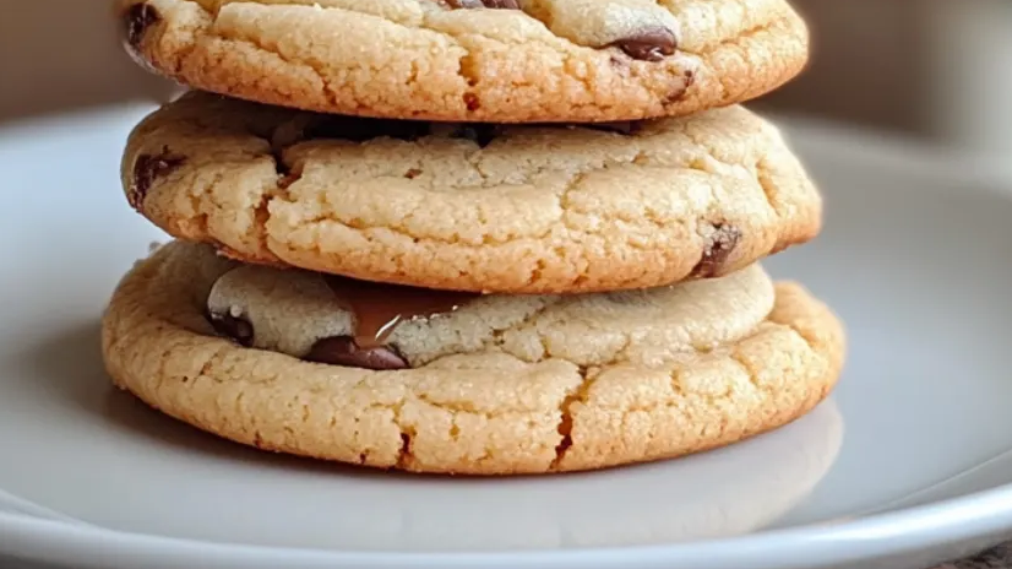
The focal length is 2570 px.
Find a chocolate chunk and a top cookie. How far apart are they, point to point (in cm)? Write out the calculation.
Chocolate chunk: pixel (355, 355), depth ≈ 28.8 cm
Top cookie: pixel (462, 10), depth ≈ 28.0 cm
Gap in the image plane ≈ 4.0 cm
Depth gap = 28.8 - 28.0 = 0.8 cm
Distance = √(gap in the image plane² + depth gap²) = √(4.0² + 0.8²) = 4.1 cm
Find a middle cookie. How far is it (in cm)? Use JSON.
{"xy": [474, 198], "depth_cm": 28.0}
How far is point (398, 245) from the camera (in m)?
0.28
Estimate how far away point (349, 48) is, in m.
0.27
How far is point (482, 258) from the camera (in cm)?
27.7
